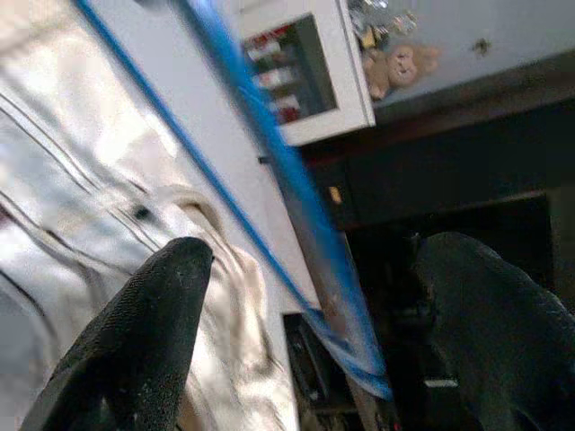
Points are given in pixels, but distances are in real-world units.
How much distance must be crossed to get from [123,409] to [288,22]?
1.01 metres

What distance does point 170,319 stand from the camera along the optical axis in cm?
7.3

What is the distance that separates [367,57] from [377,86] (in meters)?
0.10

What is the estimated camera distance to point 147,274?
0.252 feet

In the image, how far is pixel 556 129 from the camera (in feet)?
2.98

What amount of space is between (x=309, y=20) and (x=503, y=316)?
98.3 cm

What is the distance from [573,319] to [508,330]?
0.034 ft

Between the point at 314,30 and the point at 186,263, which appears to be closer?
the point at 186,263

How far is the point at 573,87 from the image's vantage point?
95.4 cm

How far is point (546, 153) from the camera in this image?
3.073 ft

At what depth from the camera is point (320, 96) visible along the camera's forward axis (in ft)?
3.27

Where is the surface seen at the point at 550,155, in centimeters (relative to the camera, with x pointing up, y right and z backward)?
(14.5, 68.3, -93.7)

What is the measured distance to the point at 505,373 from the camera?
0.220 ft

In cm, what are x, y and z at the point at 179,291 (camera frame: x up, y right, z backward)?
(-1.8, -2.4, -8.0)

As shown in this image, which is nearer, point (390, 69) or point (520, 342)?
point (520, 342)

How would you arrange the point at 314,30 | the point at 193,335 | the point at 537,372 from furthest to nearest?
the point at 314,30 > the point at 193,335 > the point at 537,372

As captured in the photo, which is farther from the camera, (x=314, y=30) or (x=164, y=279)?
(x=314, y=30)

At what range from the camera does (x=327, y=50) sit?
927 millimetres

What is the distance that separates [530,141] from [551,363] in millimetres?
1069

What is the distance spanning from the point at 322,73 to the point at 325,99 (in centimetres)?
6.8

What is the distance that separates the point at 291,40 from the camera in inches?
38.06

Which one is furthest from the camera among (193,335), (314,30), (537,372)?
(314,30)

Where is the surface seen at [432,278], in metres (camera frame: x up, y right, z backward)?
(-0.017, 0.037, -0.091)
